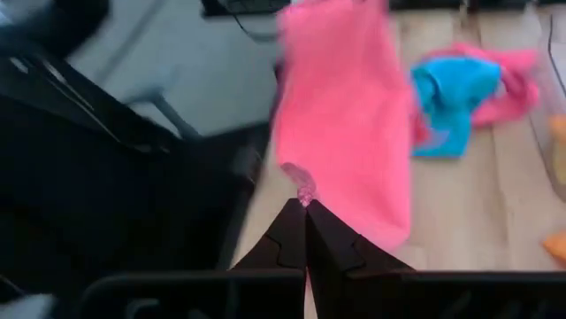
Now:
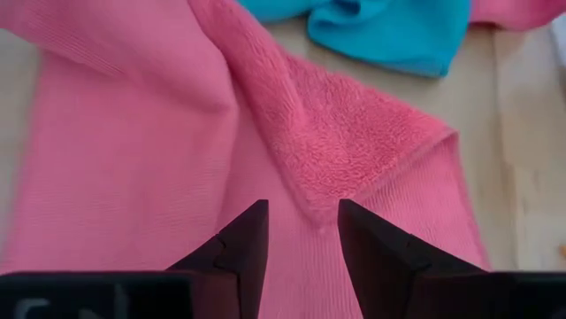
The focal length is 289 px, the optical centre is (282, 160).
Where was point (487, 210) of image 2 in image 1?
[490, 216]
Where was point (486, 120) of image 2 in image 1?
[489, 173]
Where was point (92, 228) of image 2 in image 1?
hidden
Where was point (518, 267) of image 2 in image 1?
[508, 240]
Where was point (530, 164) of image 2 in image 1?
[516, 192]
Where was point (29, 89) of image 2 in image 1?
[293, 187]
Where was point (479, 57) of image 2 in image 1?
[484, 141]
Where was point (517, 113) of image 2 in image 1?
[508, 167]
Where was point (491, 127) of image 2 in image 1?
[491, 176]
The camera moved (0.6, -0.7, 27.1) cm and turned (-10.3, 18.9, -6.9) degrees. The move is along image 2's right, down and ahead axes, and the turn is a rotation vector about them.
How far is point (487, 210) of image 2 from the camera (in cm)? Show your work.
Same point in image 1: (490, 216)
Lens distortion: small
With the camera's turn undone = (490, 216) rotated by (10.3, -18.9, 6.9) degrees = (363, 174)
Disparity in x = 363 - 487 = -124 px
Pixels from centre = 363 - 282 = 81 px
Depth = (focal length · move right - pixels from centre · move ahead) / disparity = (289 · 0.6 - 81 · 27.1) / (-124) = (173.4 - 2195.1) / (-124) = -2021.7 / (-124) = 16.3 cm
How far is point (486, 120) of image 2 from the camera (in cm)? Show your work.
Same point in image 1: (489, 173)
Lens distortion: small
With the camera's turn undone = (489, 173) rotated by (10.3, -18.9, 6.9) degrees = (369, 138)
Disparity in x = 369 - 486 = -117 px
Pixels from centre = 369 - 282 = 87 px
Depth = (focal length · move right - pixels from centre · move ahead) / disparity = (289 · 0.6 - 87 · 27.1) / (-117) = (173.4 - 2357.7) / (-117) = -2184.3 / (-117) = 18.7 cm
